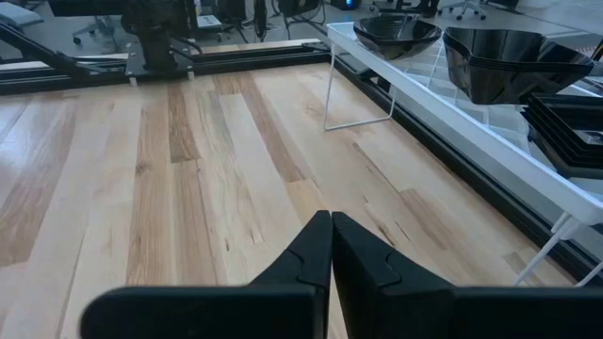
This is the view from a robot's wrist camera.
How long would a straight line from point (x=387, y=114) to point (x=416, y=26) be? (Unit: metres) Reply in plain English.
About 0.223 meters.
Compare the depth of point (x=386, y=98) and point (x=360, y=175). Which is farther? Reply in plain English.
Point (x=386, y=98), I'd say.
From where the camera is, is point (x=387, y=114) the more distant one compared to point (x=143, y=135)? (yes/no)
yes
